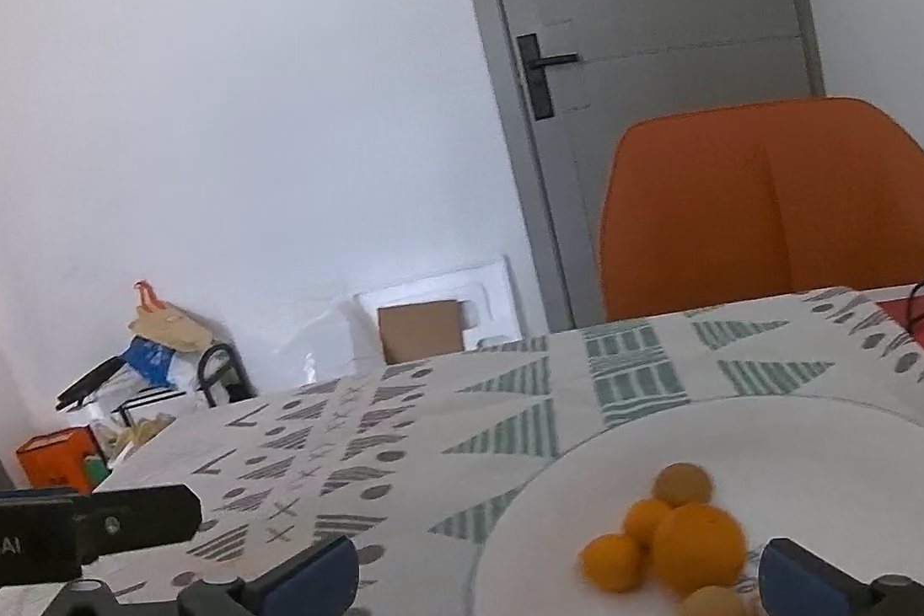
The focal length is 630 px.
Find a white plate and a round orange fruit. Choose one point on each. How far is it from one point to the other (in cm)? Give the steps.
White plate: at (862, 486), depth ≈ 24.9 cm
Round orange fruit: at (698, 550), depth ≈ 22.1 cm
Difference in the image plane ≈ 8.3 cm
Depth difference = 24.9 - 22.1 = 2.8 cm
Distance = √(difference in the image plane² + depth difference²) = √(8.3² + 2.8²) = 8.8 cm
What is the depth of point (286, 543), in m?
0.331
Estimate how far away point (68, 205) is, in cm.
161.0
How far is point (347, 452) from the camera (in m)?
0.414
